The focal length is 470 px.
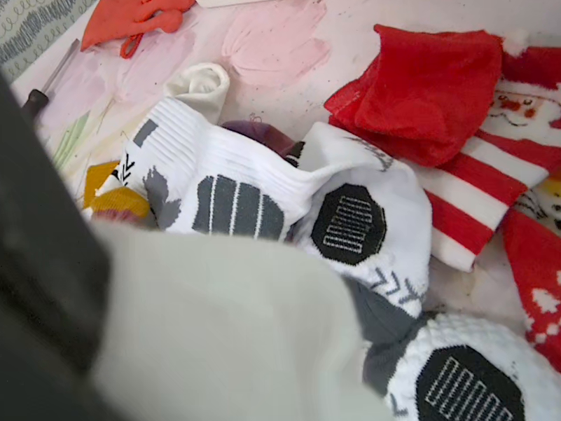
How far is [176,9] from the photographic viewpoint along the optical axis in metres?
0.456

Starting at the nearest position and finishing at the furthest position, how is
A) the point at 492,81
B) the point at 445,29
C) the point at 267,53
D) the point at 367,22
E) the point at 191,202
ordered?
1. the point at 191,202
2. the point at 492,81
3. the point at 445,29
4. the point at 367,22
5. the point at 267,53

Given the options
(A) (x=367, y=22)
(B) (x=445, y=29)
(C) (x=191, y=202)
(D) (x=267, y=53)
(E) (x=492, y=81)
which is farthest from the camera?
(D) (x=267, y=53)

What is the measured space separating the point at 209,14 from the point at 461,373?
0.361 metres

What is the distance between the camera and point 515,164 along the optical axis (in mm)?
284

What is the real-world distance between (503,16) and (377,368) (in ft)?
0.805

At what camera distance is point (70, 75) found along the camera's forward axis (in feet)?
1.644

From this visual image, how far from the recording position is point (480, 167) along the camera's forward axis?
287mm

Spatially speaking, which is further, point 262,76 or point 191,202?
point 262,76

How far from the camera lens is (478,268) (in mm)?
304

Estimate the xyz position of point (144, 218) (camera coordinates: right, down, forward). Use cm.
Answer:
(-9.7, 0.4, 32.7)

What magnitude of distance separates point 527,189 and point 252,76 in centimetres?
22.9

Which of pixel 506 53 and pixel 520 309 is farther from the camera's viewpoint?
pixel 506 53

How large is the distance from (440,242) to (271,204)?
0.098 meters

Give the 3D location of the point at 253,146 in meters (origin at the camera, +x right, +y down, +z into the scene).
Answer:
(-0.017, -0.036, 0.272)

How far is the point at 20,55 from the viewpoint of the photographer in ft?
1.869

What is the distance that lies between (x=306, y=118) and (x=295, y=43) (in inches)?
2.89

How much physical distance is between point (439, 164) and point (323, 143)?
6.7 centimetres

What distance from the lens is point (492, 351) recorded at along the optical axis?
0.261 metres

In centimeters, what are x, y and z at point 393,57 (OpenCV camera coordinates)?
(7.7, -10.1, 32.7)

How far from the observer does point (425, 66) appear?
1.086 feet

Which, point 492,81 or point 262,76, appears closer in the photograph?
point 492,81

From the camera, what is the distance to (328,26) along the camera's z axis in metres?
0.397
